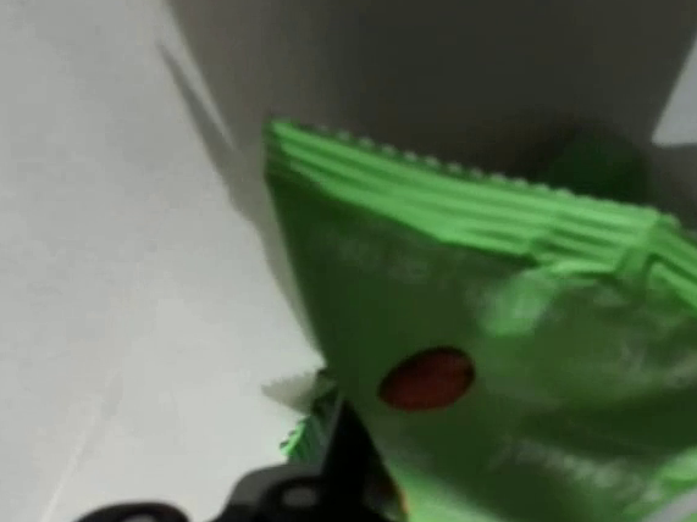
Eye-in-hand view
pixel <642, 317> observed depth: 11.9 centimetres
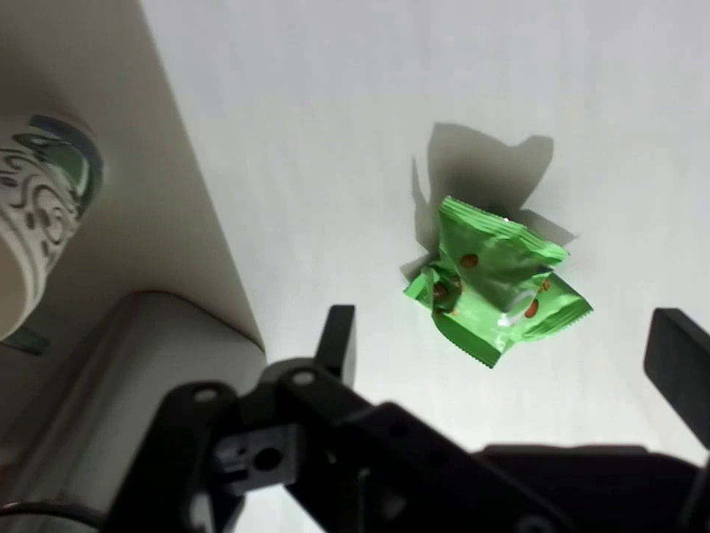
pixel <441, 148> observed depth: 33.6 centimetres
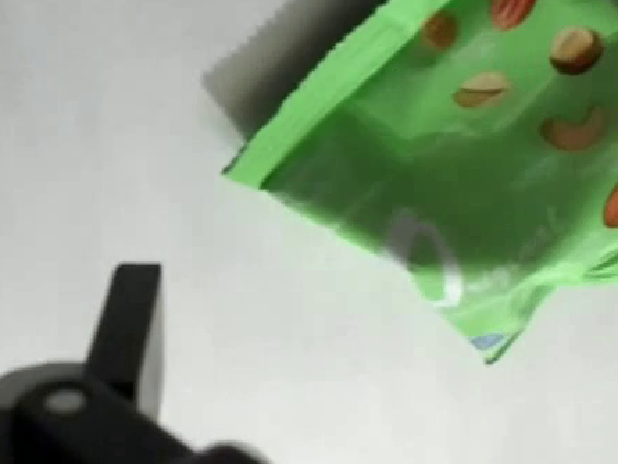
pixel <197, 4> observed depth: 21.8 centimetres
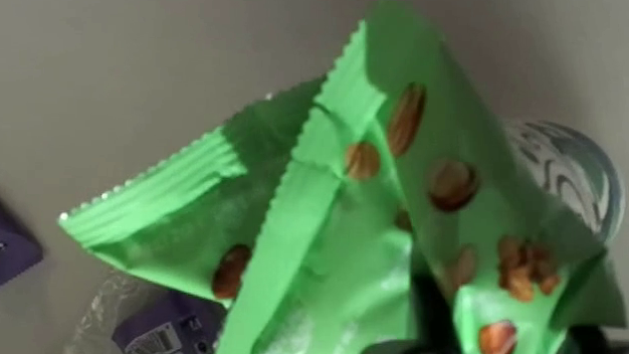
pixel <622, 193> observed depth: 29.5 centimetres
